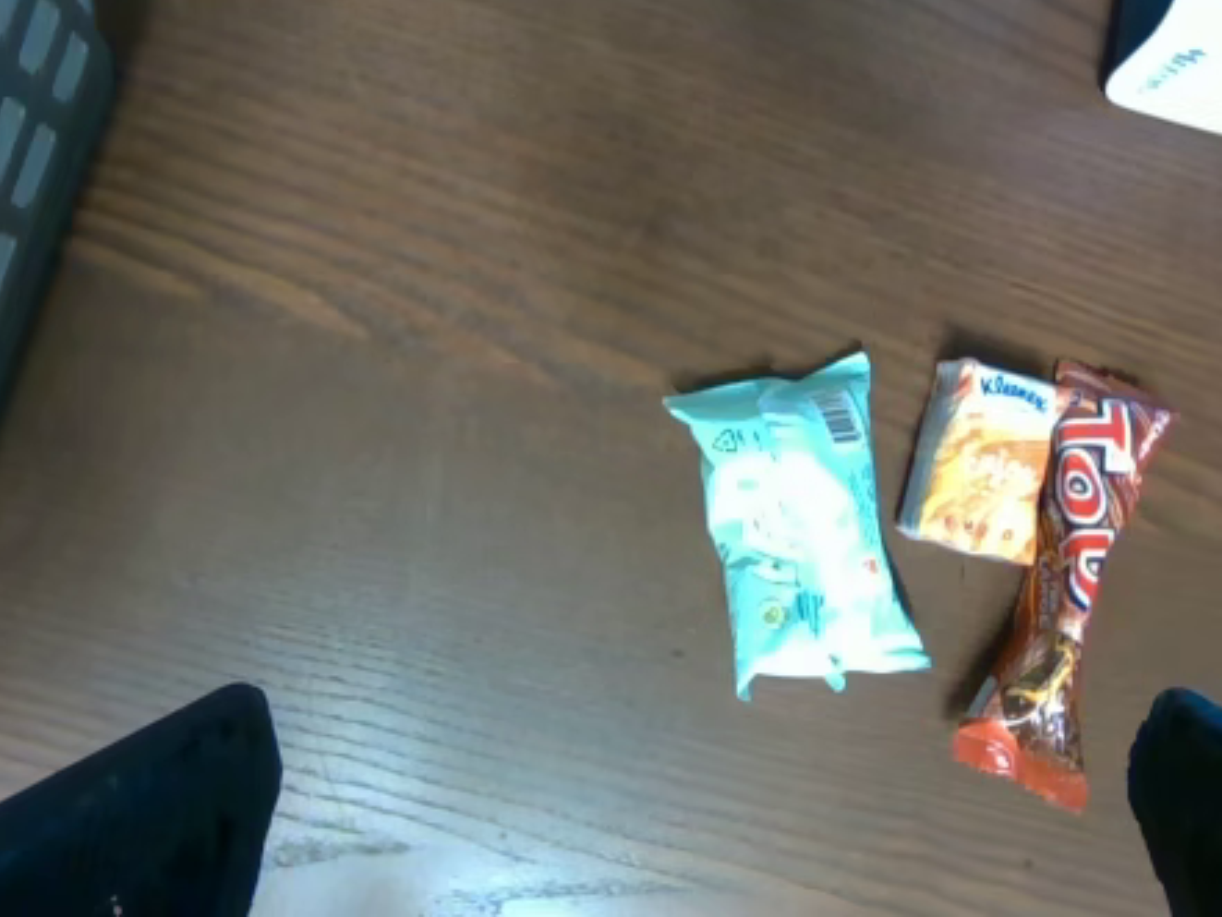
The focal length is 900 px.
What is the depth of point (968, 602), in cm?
38.2
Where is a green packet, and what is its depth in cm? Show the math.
Location: (782, 430)
Opposite edges: (717, 551), (876, 514)
Span in the image = √((876 - 717)² + (551 - 514)²) = 163 px
Actual span ≈ 6.3 cm
Depth = focal length · actual span / span in the image = 900 · 6.3 / 163 = 34.8 cm
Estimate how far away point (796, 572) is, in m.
0.345
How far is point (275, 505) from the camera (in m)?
0.336
